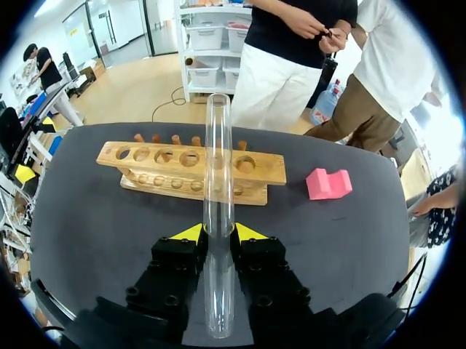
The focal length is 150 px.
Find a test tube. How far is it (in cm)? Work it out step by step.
Location: (219, 217)
Edge pixels: (203, 215), (233, 215)
Apparent span = 233 - 203 = 30 px
True span ≈ 2.0 cm
Depth = focal length · true span / apparent span = 150 · 2.0 / 30 = 10.0 cm
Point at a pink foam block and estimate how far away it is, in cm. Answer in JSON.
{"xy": [333, 185], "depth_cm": 22.2}
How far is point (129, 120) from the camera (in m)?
1.375
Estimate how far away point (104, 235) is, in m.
0.181
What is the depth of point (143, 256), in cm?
17.7
